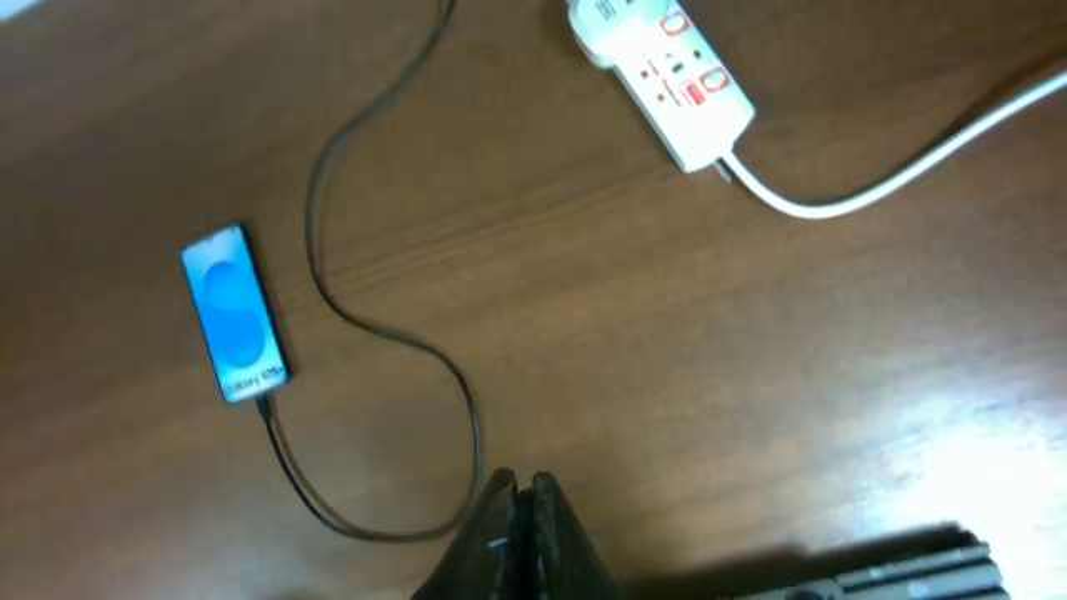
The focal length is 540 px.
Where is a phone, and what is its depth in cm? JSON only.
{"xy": [239, 327], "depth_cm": 50.5}
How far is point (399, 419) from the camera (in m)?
0.477
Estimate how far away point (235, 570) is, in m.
0.508
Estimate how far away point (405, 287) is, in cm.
48.0
